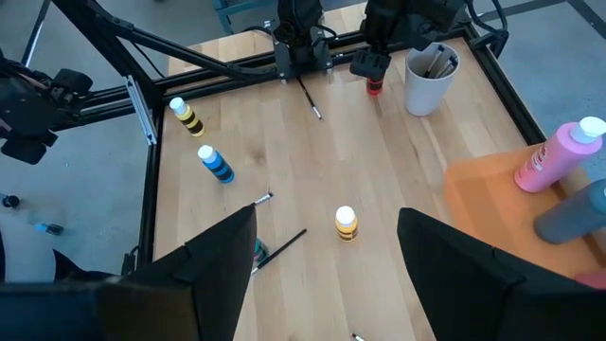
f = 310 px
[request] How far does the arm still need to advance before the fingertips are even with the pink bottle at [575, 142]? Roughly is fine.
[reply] 29 cm.
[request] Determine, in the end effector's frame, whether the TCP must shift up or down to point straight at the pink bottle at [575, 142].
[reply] Down.
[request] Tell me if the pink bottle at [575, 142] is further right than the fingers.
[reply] Yep.
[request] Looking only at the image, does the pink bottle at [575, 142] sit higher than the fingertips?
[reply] Yep.
